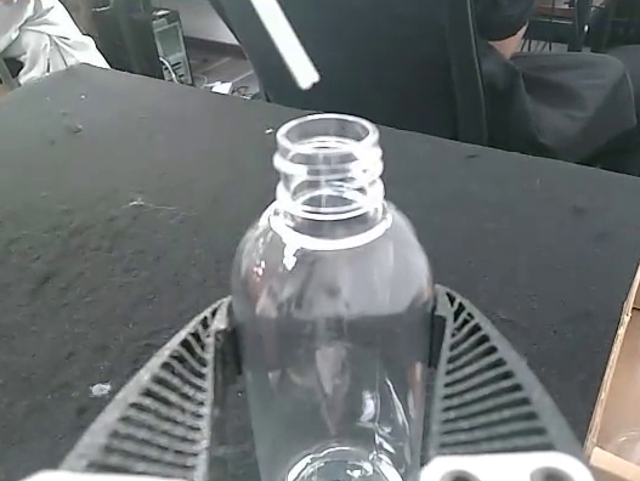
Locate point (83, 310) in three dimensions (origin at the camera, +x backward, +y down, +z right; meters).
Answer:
(-0.355, 0.044, -0.149)

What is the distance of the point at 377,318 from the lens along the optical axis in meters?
0.113

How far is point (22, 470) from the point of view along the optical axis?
26.7 cm

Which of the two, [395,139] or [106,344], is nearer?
[106,344]

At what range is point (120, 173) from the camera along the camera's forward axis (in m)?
0.499

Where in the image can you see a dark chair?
(355, 45)

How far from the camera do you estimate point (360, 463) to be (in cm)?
12.7

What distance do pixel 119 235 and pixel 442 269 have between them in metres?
0.240

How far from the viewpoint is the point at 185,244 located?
40.4 cm

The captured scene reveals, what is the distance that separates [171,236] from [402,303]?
1.070ft

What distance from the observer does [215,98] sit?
622 mm

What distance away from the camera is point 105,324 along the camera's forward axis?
0.343 metres

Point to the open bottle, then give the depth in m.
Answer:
(332, 241), 0.109 m

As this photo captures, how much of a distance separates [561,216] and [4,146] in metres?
0.524

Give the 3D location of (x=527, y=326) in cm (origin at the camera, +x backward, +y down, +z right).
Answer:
(-30.9, 4.8, 11.7)

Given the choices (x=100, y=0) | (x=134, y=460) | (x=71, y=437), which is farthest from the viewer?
(x=100, y=0)

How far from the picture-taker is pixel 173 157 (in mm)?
516

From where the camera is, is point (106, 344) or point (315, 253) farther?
point (106, 344)
